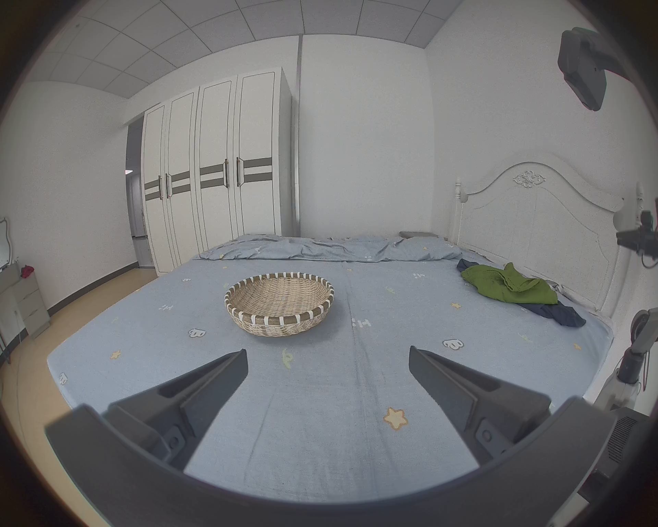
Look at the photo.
Measured from the camera, the closer of pixel [449, 241] and pixel [242, 144] is pixel [242, 144].
As far as I can tell, pixel [195, 135] is 110.5cm from the camera.
The 3D distance between pixel [242, 144] and pixel [282, 255] comes to 104.5cm.
The depth of pixel [282, 255] is 92.8cm.
Of pixel [399, 118] and pixel [352, 384], the one farther from the camera is pixel [399, 118].
The z-distance from the camera to pixel [408, 157] is 168.6cm.
The vector from pixel [399, 118] to pixel [408, 157] has a length of 46.6cm.
